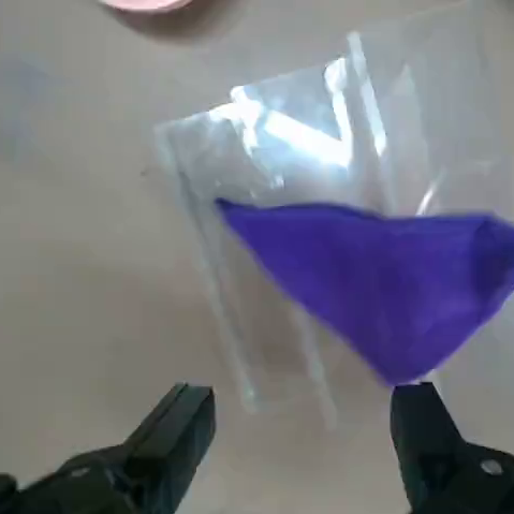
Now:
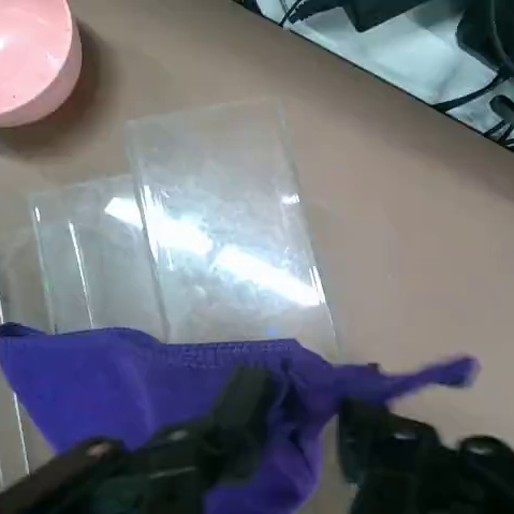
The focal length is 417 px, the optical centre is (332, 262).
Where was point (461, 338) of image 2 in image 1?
out of view
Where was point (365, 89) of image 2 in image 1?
out of view
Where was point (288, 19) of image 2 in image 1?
out of view
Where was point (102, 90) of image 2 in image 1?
out of view
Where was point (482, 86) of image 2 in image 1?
out of view
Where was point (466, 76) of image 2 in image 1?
out of view
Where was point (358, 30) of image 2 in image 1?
out of view
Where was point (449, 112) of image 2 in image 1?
out of view
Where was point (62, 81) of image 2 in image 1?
out of view
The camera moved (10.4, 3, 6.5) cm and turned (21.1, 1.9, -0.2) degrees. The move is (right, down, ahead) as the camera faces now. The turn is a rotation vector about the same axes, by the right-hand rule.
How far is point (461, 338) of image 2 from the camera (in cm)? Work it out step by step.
Same point in image 1: out of view, so can't triangulate
Estimated depth ~ 35.2 cm
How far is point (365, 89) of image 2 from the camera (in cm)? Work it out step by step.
Same point in image 1: out of view, so can't triangulate
Estimated depth ~ 37.6 cm
